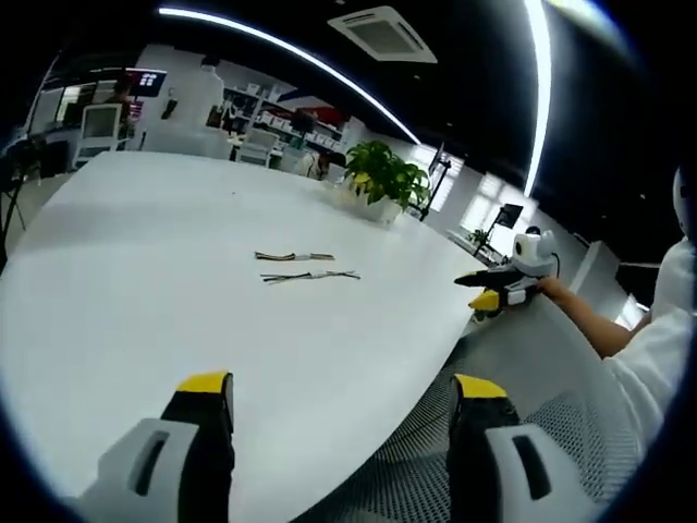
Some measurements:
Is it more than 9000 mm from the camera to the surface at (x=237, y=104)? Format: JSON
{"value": false}
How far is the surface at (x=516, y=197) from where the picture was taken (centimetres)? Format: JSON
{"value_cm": 394.7}
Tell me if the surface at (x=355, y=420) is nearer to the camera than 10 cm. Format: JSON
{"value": false}
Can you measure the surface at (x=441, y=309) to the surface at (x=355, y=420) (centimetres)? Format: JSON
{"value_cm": 33.9}
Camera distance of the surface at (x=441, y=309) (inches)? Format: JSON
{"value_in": 17.4}
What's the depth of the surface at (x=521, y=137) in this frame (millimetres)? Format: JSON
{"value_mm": 2359}
